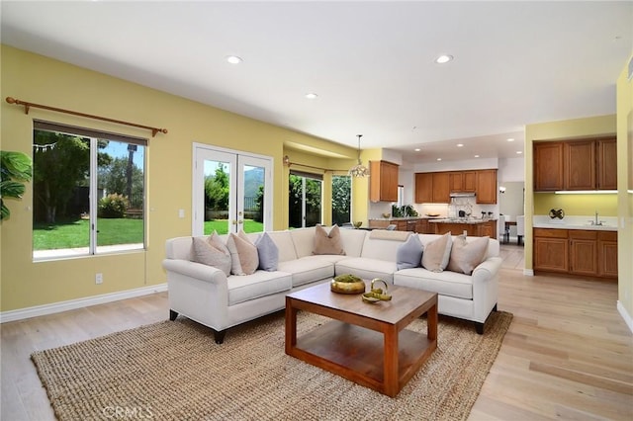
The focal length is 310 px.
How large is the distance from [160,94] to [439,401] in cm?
481

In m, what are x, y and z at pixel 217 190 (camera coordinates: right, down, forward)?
(-1.68, -0.34, 5.22)

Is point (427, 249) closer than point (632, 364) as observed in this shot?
No

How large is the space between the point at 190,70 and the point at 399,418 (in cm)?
396

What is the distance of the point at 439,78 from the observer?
12.3 ft

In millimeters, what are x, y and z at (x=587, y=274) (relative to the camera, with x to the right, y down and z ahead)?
(4670, 1097, 5320)

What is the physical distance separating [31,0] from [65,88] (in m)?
1.28

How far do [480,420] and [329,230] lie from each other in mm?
3155

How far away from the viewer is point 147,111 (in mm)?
4285

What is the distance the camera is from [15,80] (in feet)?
10.6

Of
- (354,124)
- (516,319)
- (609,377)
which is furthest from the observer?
(354,124)

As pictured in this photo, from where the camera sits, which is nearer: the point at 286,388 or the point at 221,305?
the point at 286,388

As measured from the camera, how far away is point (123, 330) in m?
2.99

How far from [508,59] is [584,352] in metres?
2.87

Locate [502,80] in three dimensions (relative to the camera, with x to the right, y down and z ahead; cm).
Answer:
(228, -159, 378)

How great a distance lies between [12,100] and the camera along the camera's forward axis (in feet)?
10.3

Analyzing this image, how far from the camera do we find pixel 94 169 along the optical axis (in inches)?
154

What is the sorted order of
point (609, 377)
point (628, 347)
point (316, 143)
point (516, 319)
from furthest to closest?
point (316, 143) > point (516, 319) > point (628, 347) > point (609, 377)

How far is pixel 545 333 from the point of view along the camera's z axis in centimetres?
299

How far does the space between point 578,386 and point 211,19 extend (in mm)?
3955

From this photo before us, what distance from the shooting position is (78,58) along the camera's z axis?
346 centimetres

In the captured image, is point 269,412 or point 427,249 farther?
point 427,249

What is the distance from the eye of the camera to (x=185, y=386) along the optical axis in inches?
81.3
